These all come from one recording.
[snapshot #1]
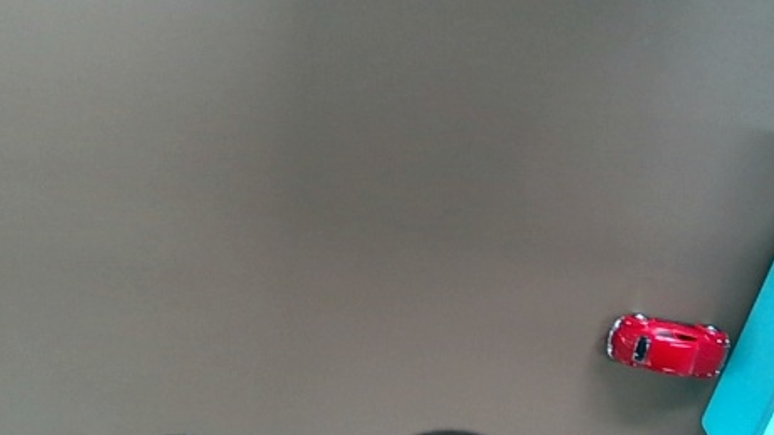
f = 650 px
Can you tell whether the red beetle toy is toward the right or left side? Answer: right
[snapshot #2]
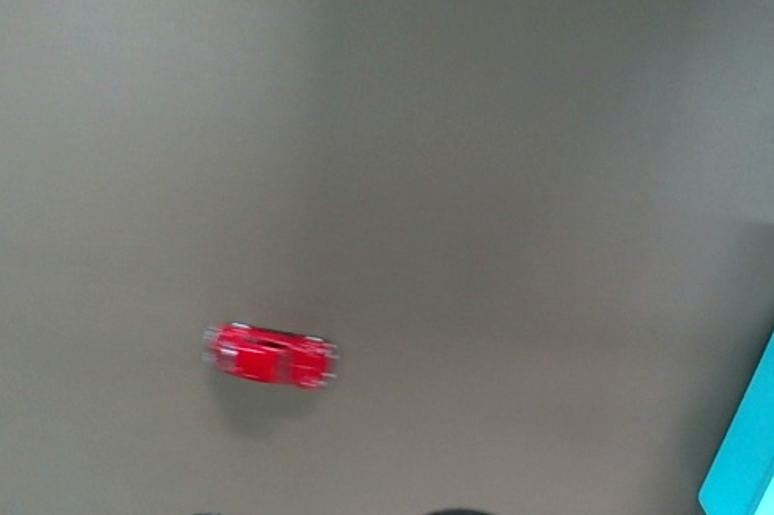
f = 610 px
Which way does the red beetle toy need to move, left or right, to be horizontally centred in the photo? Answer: right
